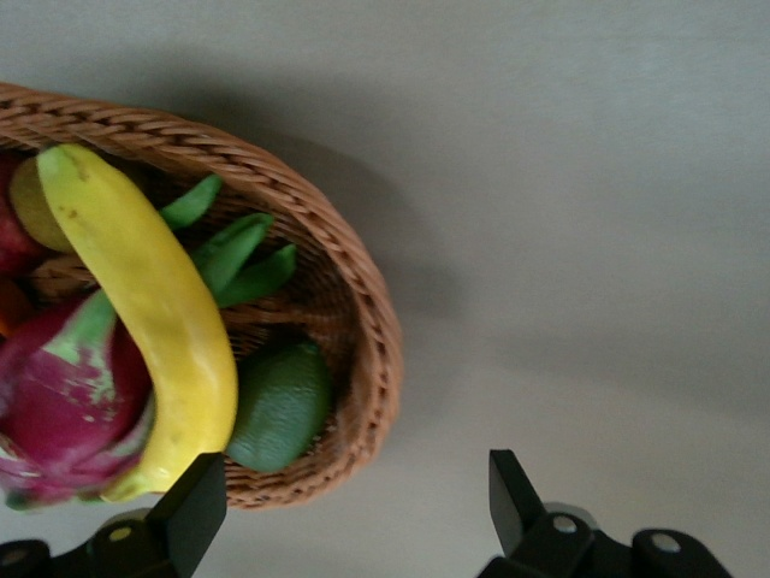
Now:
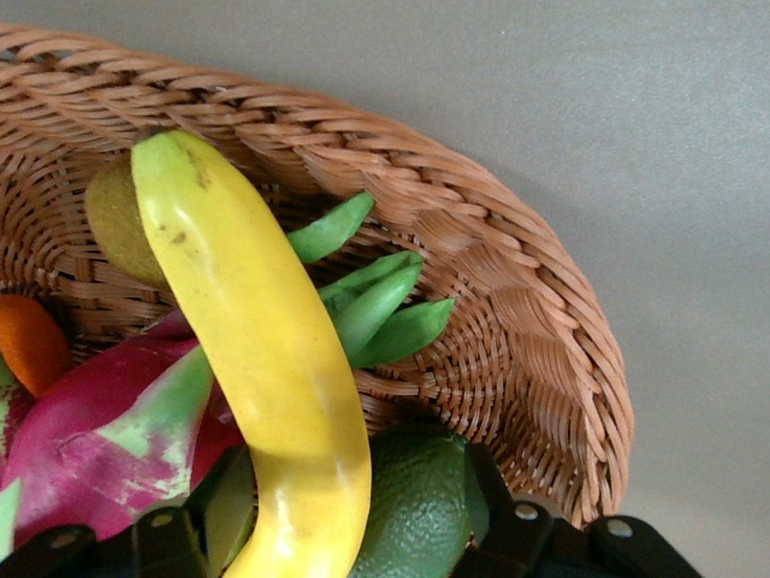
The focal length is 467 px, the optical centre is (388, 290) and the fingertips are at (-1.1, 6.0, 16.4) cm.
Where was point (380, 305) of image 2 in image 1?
[236, 252]
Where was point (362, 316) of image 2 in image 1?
[224, 260]
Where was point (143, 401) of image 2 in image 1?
[70, 325]
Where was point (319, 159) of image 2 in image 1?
[167, 153]
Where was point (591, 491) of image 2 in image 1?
[374, 362]
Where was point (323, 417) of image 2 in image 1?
[183, 320]
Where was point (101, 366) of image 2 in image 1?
[48, 312]
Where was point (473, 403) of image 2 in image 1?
[331, 324]
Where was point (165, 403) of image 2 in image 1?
[85, 326]
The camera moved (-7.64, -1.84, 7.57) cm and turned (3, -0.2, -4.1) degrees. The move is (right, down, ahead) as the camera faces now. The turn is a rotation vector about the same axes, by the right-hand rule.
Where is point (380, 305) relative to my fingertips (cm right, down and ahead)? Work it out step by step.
In image 1: (236, 252)
Lens distortion: small
Corrected for the turn = (236, 252) rotated by (-3, 0.2, 4.1) degrees = (241, 266)
Parallax in x = 241 - 380 = -139 px
Pixels from centre = 241 - 388 = -147 px
Depth = (focal length * move right - pixels from centre * move ahead) / parallax = (467 * (-7.64) - (-147) * 7.57) / (-139) = (-3567.88 - (-1112.79)) / (-139) = -2455.09 / (-139) = 17.7 cm
Right of the camera = (x - centre x) * depth / focal length = (380 - 388) * 17.7 / 467 = -0.3 cm
Down from the camera = (y - centre y) * depth / focal length = (305 - 290) * 17.7 / 467 = 0.6 cm
Offset = (right, down, depth) - fingertips = (-0.3, 0.6, 17.7) - (-1.1, 6.0, 16.4) = (0.8, -5.4, 1.3) cm
Between the fingers? no
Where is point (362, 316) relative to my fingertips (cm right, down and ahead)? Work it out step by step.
In image 1: (224, 260)
Lens distortion: small
Corrected for the turn = (224, 260) rotated by (-3, 0.2, 4.1) degrees = (228, 273)
Parallax in x = 228 - 362 = -134 px
Pixels from centre = 228 - 388 = -160 px
Depth = (focal length * move right - pixels from centre * move ahead) / parallax = (467 * (-7.64) - (-160) * 7.57) / (-134) = (-3567.88 - (-1211.2)) / (-134) = -2356.68 / (-134) = 17.6 cm
Right of the camera = (x - centre x) * depth / focal length = (362 - 388) * 17.6 / 467 = -1.0 cm
Down from the camera = (y - centre y) * depth / focal length = (316 - 290) * 17.6 / 467 = 1.0 cm
Offset = (right, down, depth) - fingertips = (-1.0, 1.0, 17.6) - (-1.1, 6.0, 16.4) = (0.1, -5.0, 1.2) cm
Between the fingers? no
